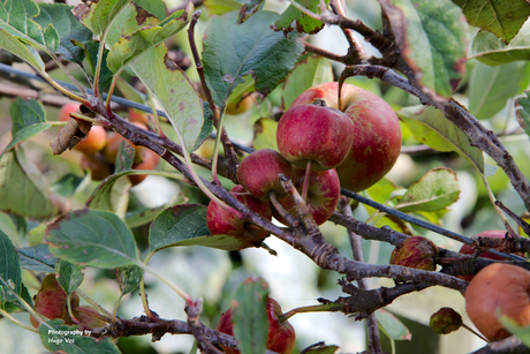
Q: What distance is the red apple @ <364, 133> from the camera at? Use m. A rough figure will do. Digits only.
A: 0.50
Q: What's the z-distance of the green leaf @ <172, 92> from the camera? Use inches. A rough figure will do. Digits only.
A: 18
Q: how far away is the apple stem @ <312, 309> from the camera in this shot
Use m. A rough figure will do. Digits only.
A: 0.44
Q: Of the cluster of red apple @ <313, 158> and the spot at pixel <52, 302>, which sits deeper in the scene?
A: spot at pixel <52, 302>
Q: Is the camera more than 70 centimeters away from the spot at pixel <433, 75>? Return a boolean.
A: False
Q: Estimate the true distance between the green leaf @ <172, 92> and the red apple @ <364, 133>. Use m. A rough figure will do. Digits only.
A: 0.12
